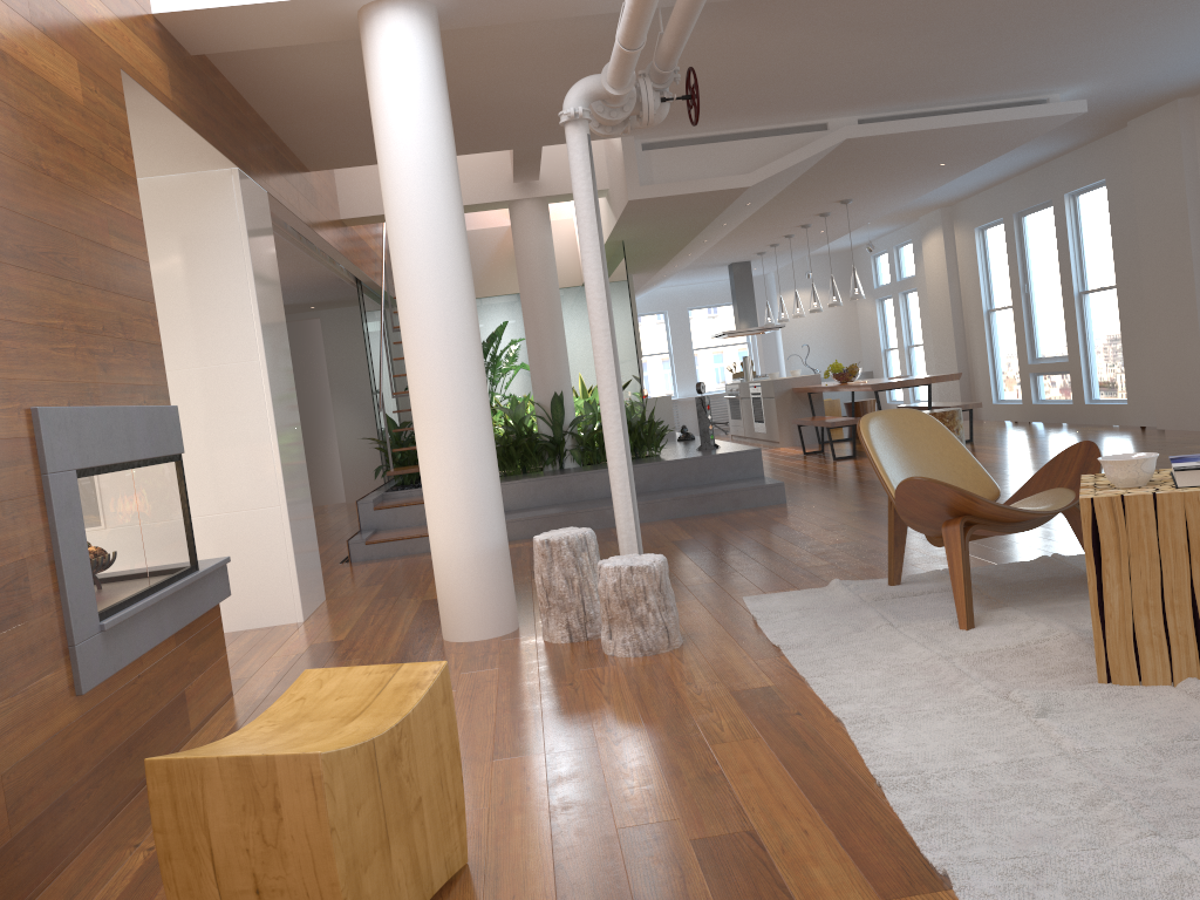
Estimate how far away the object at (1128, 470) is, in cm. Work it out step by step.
Edge pixels: (1098, 459), (1158, 455)
Actual span: about 16.6 cm
Span in the image = sqrt((1158 - 1098)^2 + (459 - 455)^2) = 60 px
Focal length: about 1040 px
Depth = focal length * actual span / span in the image = 1040 * 16.6 / 60 = 287.7 cm
